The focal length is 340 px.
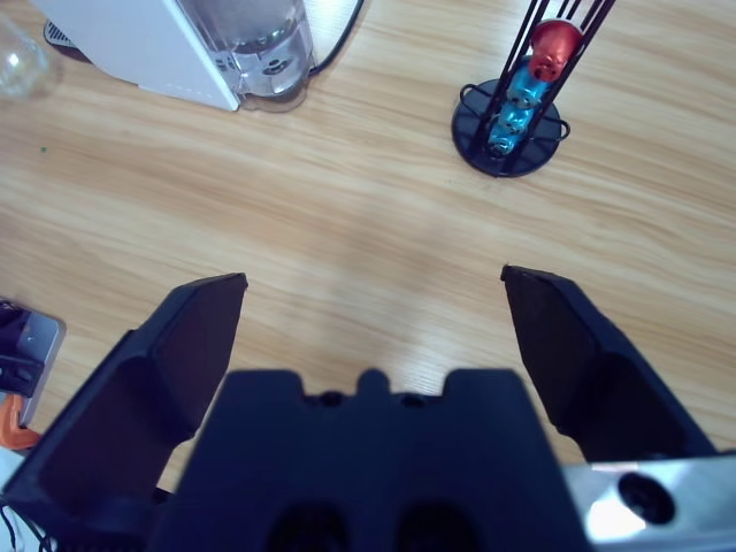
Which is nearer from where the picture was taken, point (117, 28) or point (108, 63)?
point (117, 28)

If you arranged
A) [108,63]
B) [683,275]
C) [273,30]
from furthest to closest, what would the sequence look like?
[108,63] → [683,275] → [273,30]

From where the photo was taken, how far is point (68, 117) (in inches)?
15.00

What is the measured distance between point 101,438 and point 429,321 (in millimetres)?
287

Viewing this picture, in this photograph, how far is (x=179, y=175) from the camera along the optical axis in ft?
1.20

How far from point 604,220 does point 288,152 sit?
333 mm

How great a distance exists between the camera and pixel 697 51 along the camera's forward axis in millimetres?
367

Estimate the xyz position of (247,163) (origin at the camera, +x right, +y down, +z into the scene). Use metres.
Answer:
(-0.138, -0.137, 0.364)

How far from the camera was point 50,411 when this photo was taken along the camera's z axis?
0.33 meters

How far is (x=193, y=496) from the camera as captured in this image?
0.136ft

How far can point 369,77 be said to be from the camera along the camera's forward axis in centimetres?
37.5

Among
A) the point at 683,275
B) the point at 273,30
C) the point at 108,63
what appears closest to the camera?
the point at 273,30

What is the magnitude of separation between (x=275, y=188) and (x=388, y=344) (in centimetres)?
20.0

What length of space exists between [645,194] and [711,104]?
5.56 inches

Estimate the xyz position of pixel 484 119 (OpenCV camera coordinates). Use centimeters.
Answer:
(10.4, -16.7, 32.9)

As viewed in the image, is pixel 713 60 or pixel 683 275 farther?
pixel 713 60

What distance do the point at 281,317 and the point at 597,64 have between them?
43.5 cm

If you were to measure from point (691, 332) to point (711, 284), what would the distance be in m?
0.05

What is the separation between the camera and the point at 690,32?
371 millimetres

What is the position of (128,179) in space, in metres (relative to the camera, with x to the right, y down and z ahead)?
(-0.268, -0.121, 0.365)

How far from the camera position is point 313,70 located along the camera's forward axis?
1.222 feet

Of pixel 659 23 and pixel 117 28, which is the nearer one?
pixel 117 28

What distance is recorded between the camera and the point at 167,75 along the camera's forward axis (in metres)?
0.34
